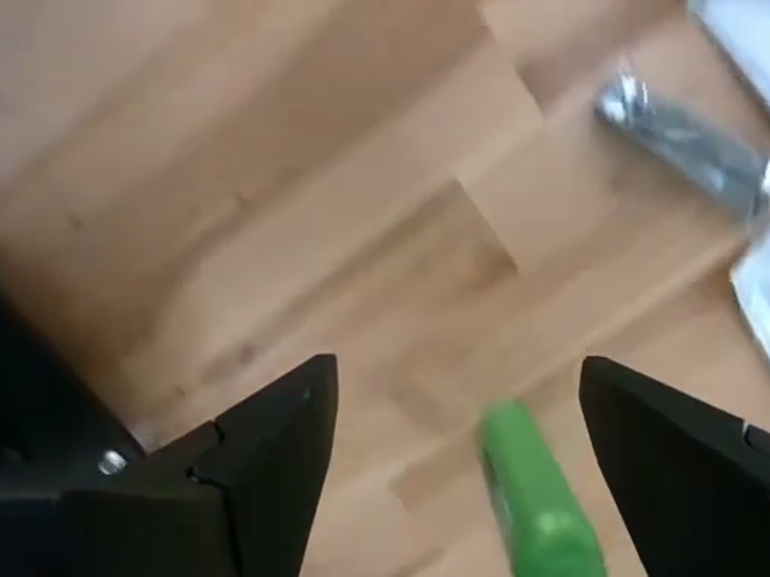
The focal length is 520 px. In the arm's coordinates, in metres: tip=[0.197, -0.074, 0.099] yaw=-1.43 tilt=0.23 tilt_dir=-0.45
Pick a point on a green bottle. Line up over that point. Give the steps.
Green bottle: pixel (546, 528)
Spot straight below the gripper: (404, 301)
Offset right in the image ≈ 0.030 m
Offset up in the image ≈ -0.051 m
Image right, in the arm's axes = (cos(yaw), sin(yaw)) = (cos(-1.43), sin(-1.43)) = (0.140, -0.990)
Image up, in the arm's axes = (-sin(yaw), cos(yaw)) = (0.990, 0.140)
Move = offset right × image right + offset up × image up = 0.030 × (0.140, -0.990) + (-0.051) × (0.990, 0.140) = (-0.046, -0.037) m
Target = tip + move = (0.197, -0.074) + (-0.046, -0.037) = (0.151, -0.111) m
Distance to move = √((-0.046)² + (-0.037)²) = 0.059 m
Lined up already (within 0.02 m)? 0.059 ≥ 0.02, so no
